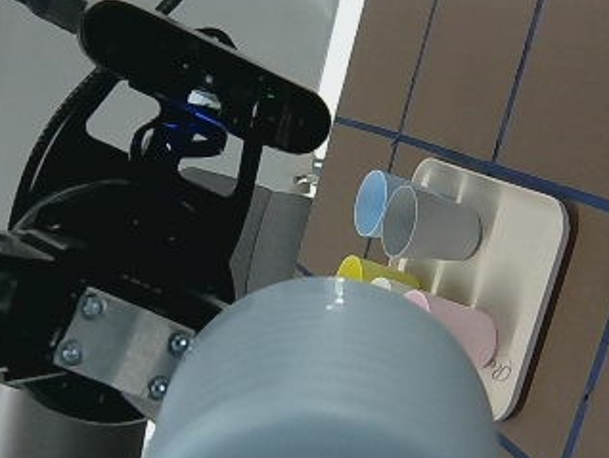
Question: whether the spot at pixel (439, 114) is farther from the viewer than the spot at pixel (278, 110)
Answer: yep

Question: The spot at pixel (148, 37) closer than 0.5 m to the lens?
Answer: yep

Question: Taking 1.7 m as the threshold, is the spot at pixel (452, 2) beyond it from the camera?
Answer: nope

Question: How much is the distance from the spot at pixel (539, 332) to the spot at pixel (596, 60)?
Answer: 0.251 m

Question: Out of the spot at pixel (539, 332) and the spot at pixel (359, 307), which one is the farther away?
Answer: the spot at pixel (539, 332)

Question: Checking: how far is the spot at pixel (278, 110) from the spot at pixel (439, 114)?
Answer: 0.818 m

